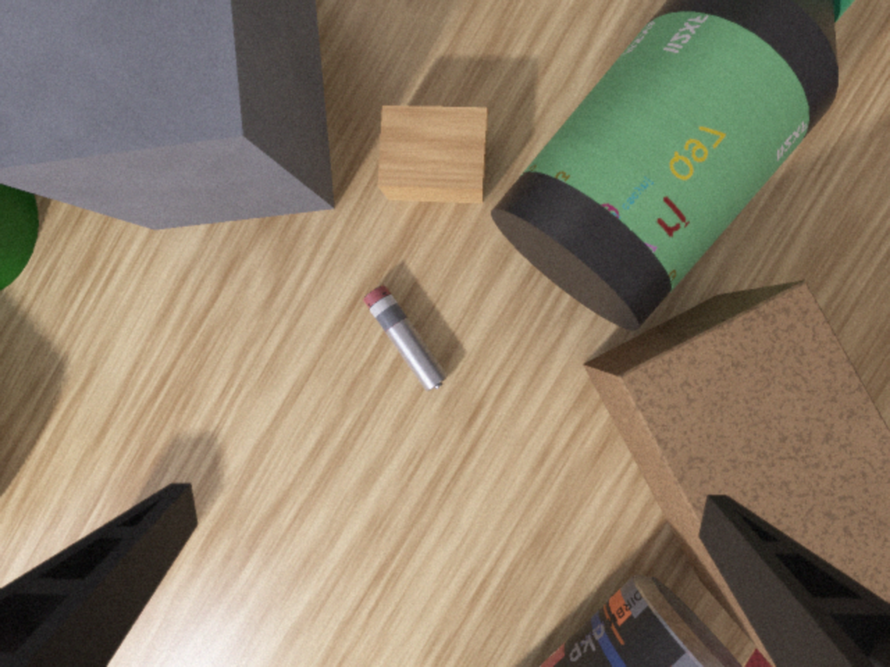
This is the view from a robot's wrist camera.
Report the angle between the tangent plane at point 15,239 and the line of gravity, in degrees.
0
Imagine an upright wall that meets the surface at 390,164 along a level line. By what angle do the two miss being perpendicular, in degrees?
0
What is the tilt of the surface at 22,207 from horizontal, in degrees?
90
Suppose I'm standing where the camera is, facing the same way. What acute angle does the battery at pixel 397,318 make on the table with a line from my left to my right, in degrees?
55
